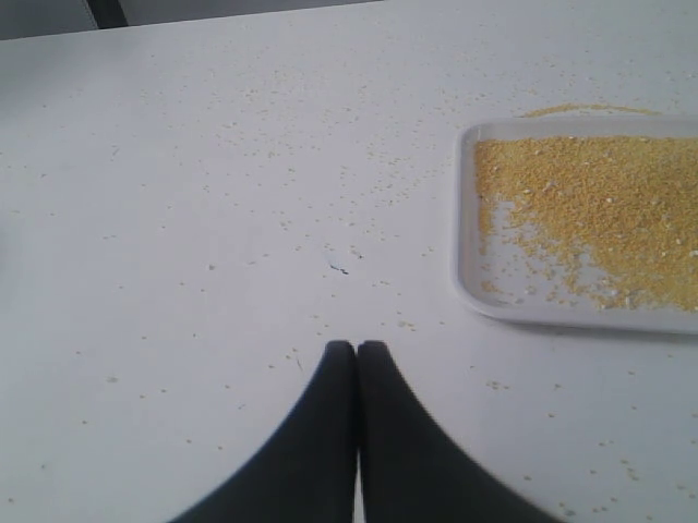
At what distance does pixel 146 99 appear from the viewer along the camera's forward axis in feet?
1.769

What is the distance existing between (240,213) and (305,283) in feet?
0.298

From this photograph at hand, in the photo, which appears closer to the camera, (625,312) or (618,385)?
(618,385)

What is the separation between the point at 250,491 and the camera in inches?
2.56

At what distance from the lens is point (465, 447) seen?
9.61 inches

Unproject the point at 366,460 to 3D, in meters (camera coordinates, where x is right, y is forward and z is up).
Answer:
(0.003, 0.086, -0.035)

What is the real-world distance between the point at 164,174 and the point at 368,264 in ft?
0.662

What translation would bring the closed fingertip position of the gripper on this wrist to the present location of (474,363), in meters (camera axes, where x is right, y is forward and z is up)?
(0.063, 0.156, -0.033)

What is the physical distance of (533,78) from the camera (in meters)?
0.479

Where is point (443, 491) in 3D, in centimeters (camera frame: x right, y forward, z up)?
(1.1, 6.5, -3.0)

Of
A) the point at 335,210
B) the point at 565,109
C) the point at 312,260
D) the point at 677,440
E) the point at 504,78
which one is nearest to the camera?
the point at 677,440

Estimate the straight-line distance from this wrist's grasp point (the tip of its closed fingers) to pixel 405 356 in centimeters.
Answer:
16.8

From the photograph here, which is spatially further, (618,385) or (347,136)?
(347,136)

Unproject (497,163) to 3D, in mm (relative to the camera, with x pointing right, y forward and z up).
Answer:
(108, 389, 53)

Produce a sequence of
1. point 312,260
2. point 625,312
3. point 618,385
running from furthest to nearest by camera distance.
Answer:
point 312,260 > point 625,312 > point 618,385

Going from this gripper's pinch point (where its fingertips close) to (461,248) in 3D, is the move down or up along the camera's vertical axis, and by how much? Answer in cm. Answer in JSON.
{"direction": "up", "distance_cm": 2.5}

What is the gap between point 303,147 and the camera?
442 mm

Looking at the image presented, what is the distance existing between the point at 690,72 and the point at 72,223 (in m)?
0.513

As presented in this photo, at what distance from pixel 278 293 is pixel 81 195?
0.208 metres

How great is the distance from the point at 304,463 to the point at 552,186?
1.083 feet

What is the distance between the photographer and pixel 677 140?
0.383 meters

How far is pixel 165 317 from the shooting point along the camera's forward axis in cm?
32.2

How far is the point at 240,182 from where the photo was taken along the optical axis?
41.6cm

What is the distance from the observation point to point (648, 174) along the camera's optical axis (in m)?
0.358

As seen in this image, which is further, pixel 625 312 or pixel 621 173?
pixel 621 173

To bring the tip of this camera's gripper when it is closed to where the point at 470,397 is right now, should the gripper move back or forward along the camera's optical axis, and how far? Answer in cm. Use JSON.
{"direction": "forward", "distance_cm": 14.2}

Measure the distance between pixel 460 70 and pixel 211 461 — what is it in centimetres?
40.2
